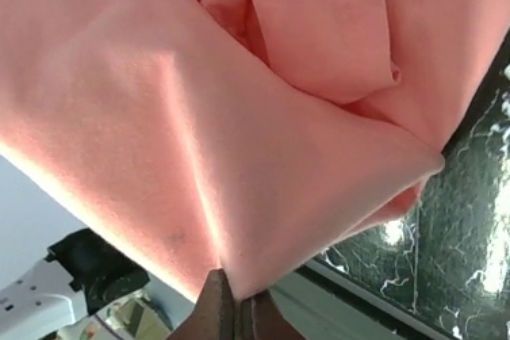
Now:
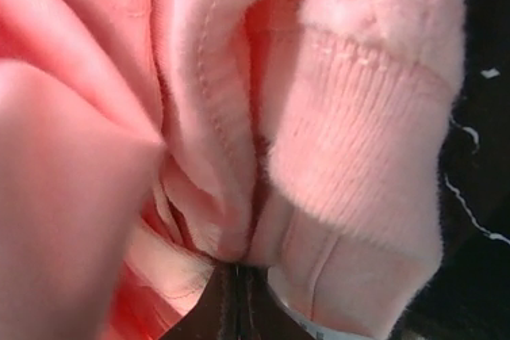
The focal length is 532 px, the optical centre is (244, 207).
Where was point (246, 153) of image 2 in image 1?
out of view
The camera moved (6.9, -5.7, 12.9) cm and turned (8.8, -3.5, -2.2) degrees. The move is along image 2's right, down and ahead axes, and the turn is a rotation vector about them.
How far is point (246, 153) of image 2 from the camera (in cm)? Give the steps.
In image 1: out of view, so can't triangulate
Depth by eye ≈ 9.3 cm
